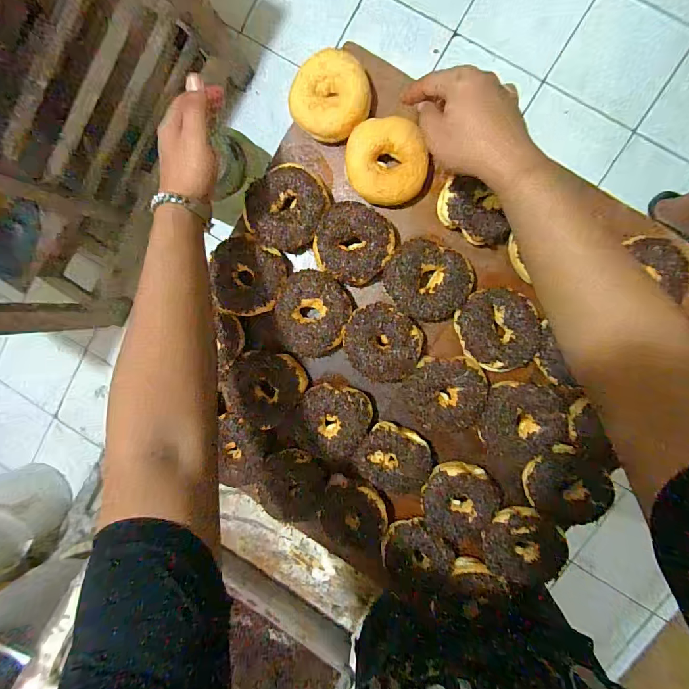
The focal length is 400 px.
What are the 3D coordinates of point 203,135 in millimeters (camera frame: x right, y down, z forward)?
(-136, -201, 382)

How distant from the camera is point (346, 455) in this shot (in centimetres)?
49.9

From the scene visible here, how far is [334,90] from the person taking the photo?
46.3 centimetres

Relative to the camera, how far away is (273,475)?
527mm

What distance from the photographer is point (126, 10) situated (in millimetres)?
893

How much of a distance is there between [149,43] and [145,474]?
1.158m

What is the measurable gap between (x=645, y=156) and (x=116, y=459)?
1505 millimetres

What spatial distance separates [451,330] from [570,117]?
1.144 m

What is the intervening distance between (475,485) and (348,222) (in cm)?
35.7

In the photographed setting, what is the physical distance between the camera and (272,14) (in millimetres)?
1374

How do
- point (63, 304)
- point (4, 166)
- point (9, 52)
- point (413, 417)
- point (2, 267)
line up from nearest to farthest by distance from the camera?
point (413, 417) < point (9, 52) < point (4, 166) < point (2, 267) < point (63, 304)

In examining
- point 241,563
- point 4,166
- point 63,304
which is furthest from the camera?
point 63,304

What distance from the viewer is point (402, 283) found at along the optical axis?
0.464m

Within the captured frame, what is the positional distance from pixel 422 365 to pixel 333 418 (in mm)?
132

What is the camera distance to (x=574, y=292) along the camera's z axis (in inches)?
12.24

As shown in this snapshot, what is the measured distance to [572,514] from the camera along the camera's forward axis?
490mm

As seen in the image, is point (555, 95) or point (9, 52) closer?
point (9, 52)

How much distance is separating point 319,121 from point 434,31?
1.086 meters

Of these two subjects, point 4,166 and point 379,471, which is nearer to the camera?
point 379,471

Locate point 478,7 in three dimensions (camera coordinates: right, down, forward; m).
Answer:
(0.420, -1.053, 1.237)

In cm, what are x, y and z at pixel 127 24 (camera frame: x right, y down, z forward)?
(-50.1, -73.8, 91.3)

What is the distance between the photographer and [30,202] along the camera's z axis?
0.969 meters
